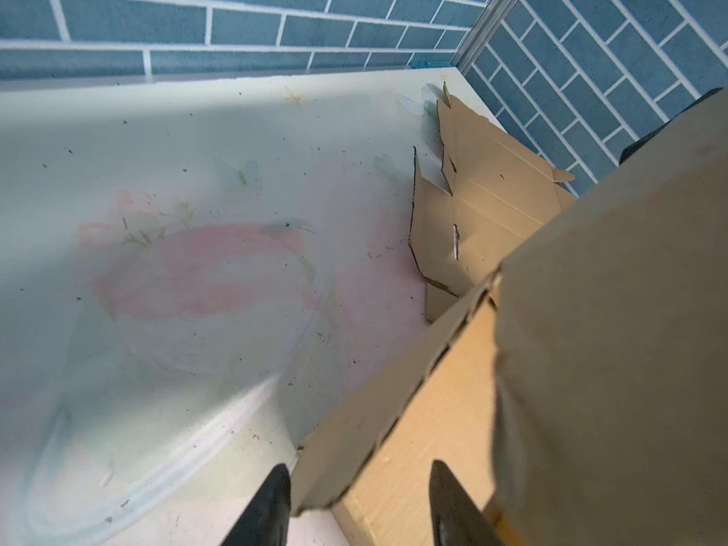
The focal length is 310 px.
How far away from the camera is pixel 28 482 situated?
0.497 ft

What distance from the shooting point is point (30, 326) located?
0.182 metres

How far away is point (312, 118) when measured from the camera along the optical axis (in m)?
0.394

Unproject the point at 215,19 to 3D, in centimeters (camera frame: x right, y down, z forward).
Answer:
(-15.7, -24.7, 33.9)

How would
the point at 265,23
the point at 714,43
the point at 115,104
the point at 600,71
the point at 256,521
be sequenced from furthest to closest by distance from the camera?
1. the point at 600,71
2. the point at 714,43
3. the point at 265,23
4. the point at 115,104
5. the point at 256,521

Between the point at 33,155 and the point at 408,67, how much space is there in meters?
0.605

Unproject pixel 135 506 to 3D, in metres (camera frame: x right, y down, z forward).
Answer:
(-0.134, 0.127, 0.166)

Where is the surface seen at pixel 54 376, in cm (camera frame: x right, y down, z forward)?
(-18.8, 5.8, 17.6)

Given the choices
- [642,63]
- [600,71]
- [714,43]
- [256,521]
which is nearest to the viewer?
[256,521]

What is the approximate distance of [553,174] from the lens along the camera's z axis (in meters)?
0.682

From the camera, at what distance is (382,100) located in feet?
1.611

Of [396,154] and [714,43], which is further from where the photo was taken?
[714,43]

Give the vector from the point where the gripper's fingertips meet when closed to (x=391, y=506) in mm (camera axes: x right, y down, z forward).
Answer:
(25, 114, 140)

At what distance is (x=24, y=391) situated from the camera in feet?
0.549

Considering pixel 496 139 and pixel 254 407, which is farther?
pixel 496 139

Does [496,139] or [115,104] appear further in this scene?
[496,139]

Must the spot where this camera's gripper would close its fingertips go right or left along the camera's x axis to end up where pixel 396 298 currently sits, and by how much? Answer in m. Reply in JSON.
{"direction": "right", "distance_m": 0.037}

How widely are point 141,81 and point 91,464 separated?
1.042 feet

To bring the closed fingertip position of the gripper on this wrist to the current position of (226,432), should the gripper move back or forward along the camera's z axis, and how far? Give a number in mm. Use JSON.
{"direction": "forward", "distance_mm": 113}

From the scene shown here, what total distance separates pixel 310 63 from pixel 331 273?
1.093 feet

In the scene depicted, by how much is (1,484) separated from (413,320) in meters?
0.305

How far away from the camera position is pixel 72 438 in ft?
0.549

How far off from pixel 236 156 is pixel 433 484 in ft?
1.052

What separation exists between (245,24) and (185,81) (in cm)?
9.8

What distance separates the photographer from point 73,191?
0.229 metres

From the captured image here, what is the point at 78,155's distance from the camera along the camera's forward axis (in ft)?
0.798

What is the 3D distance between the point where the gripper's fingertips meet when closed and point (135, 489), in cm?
16.7
